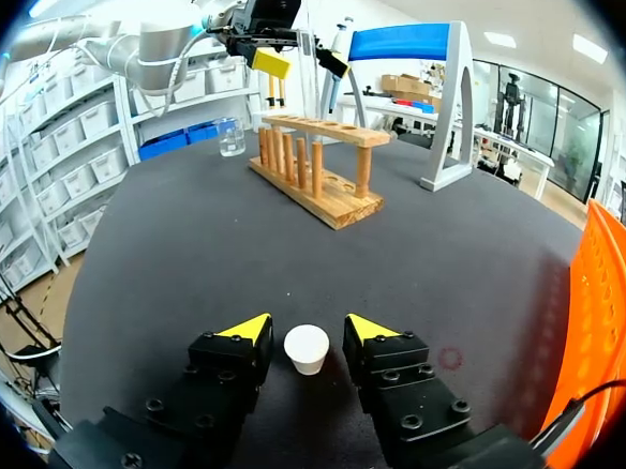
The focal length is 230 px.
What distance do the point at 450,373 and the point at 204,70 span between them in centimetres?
192.8

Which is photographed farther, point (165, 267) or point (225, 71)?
point (225, 71)

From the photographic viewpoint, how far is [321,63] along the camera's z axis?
238 millimetres

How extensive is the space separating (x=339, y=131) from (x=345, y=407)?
22.1 centimetres

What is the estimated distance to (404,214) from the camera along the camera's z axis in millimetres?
236

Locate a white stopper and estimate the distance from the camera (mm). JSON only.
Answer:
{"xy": [306, 350], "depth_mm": 95}

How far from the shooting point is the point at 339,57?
22.1cm

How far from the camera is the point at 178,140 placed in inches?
55.99

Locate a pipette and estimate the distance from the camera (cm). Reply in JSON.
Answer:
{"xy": [334, 90], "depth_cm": 39.2}

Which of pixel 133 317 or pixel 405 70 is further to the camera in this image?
pixel 405 70

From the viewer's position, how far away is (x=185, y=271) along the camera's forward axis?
174 millimetres

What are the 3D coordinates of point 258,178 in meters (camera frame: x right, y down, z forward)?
(-0.082, -0.086, 0.332)

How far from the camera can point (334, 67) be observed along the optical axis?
22.9 cm

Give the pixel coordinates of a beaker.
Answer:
(232, 135)

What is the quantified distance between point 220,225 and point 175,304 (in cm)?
10.7

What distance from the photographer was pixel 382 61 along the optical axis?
261.2cm

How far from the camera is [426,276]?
162 millimetres

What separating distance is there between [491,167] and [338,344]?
3319 millimetres

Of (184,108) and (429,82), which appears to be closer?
(184,108)

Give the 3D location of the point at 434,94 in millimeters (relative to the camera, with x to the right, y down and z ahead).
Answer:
(2481, -2842, 3460)
